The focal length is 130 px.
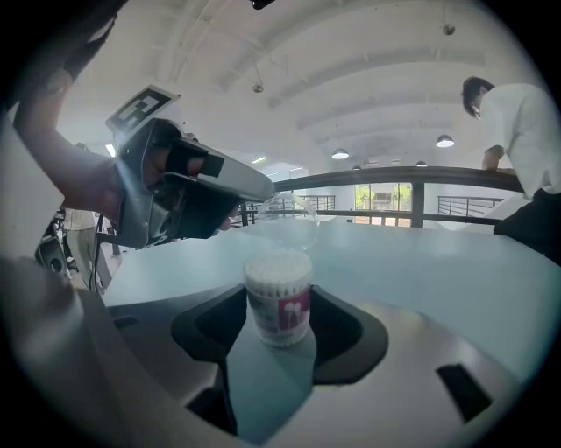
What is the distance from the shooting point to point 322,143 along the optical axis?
500.1 centimetres

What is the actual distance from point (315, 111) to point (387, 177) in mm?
4236

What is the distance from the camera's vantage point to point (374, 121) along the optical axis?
10.494ft

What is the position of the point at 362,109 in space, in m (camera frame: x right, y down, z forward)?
(2.429, -3.326, 2.890)

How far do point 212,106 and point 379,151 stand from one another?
6323 millimetres

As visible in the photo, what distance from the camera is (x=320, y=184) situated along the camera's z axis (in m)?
0.80

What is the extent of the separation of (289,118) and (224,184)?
492.3 cm

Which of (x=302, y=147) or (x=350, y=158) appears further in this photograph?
(x=350, y=158)

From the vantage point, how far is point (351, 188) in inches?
250.85

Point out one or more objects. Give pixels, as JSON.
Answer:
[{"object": "cotton swab container", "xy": [279, 278]}, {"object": "clear lid", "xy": [287, 230]}]

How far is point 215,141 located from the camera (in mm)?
3005

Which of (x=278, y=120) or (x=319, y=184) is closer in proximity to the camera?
(x=319, y=184)

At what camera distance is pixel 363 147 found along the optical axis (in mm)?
4682

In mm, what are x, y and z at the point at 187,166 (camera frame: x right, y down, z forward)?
(-80, -47, 96)

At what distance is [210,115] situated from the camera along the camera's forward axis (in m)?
2.53

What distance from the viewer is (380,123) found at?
3.22 meters

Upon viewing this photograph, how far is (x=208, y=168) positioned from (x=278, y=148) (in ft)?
15.84
